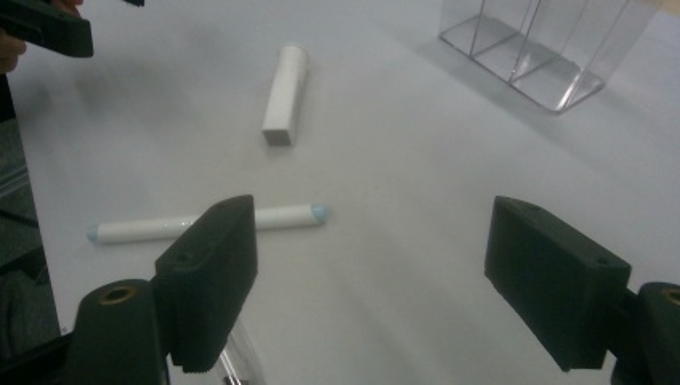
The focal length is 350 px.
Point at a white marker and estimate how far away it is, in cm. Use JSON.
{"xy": [294, 58], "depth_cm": 27.3}
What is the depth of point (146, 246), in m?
0.22
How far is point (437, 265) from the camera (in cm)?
19.5
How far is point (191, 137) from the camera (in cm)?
26.7
